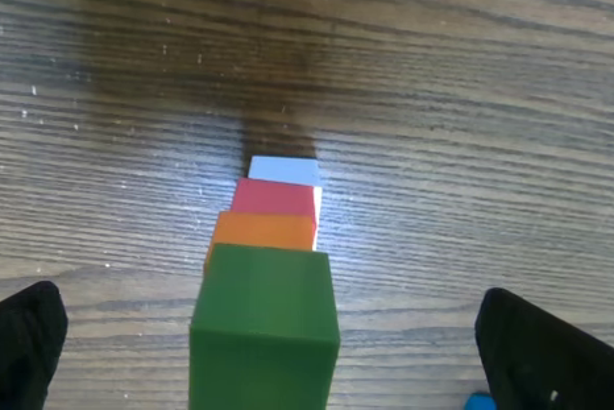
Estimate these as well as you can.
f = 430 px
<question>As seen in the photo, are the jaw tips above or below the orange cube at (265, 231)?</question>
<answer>below</answer>
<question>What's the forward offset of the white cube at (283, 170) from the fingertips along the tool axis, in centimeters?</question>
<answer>7.1 centimeters</answer>
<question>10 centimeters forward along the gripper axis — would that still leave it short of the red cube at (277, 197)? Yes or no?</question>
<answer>no</answer>
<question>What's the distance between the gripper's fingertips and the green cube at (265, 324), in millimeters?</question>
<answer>22 millimeters</answer>
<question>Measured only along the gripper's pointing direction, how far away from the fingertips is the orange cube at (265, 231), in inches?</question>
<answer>0.9 inches</answer>
